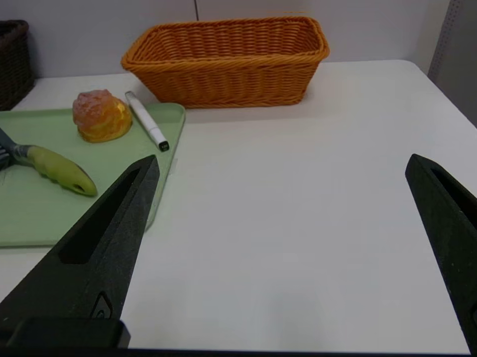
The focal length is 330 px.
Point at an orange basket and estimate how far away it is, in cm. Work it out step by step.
Pixel: (230, 59)
Opposite edges: (125, 69), (325, 58)
Size in the image = √((325 − 125)² + (69 − 58)²) = 200 px
True size ≈ 26.6 cm
Distance = focal length × true size / size in the image = 330 × 26.6 / 200 = 43.9 cm
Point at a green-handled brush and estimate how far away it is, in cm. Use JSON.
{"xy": [50, 167], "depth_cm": 37.1}
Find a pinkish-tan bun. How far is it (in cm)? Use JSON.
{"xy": [101, 115], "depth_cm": 42.8}
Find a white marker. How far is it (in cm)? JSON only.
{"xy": [146, 120], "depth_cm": 44.7}
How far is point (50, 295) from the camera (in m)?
0.064
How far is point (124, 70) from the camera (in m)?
0.636
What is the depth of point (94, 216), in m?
0.086
